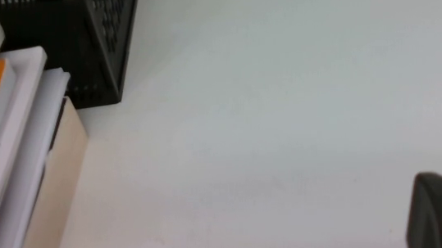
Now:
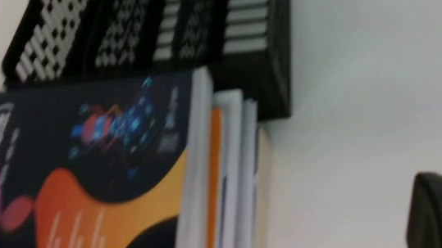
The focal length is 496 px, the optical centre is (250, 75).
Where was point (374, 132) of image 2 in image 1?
[220, 114]
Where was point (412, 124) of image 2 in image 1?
[264, 104]
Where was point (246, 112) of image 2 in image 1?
[50, 82]
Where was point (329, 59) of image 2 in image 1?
[175, 47]
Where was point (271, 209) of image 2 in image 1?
[72, 210]
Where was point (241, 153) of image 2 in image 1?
[31, 123]
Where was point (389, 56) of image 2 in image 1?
[242, 42]
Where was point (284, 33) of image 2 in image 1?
[121, 13]
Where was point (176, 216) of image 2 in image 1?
out of view
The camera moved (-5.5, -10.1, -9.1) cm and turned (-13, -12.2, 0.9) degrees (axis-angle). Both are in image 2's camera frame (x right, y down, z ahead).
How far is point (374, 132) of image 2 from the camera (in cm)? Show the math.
Match in image 1: (220, 114)
Lens distortion: small
With the camera's turn undone = (220, 114) rotated by (13, 12.2, -0.9) degrees = (327, 0)
Parallax in y = 0 − 132 = -132 px
Pixels from centre = 0 − 75 = -75 px
Depth = (focal length × move down − pixels from centre × move ahead) ÷ parallax = (496 × (-10.1) − (-75) × (-9.1)) ÷ (-132) = (-5009.6 − 682.5) ÷ (-132) = -5692.1 ÷ (-132) = 43.1 cm
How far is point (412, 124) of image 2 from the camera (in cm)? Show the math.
Match in image 1: (264, 104)
Lens distortion: small
With the camera's turn undone = (264, 104) rotated by (13, 12.2, -0.9) degrees = (373, -12)
Parallax in y = -12 − 124 = -136 px
Pixels from centre = -12 − 75 = -87 px
Depth = (focal length × move down − pixels from centre × move ahead) ÷ parallax = (496 × (-10.1) − (-87) × (-9.1)) ÷ (-136) = (-5009.6 − 791.7) ÷ (-136) = -5801.3 ÷ (-136) = 42.7 cm
